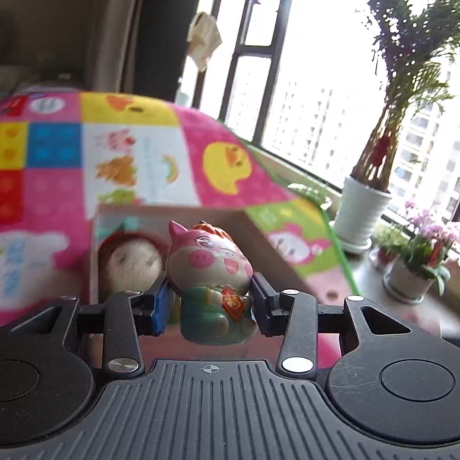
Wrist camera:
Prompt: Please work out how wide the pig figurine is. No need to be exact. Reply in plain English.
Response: Measured across, the pig figurine comes to 4 cm.

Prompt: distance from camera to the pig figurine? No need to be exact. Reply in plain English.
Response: The picture puts the pig figurine at a depth of 12 cm.

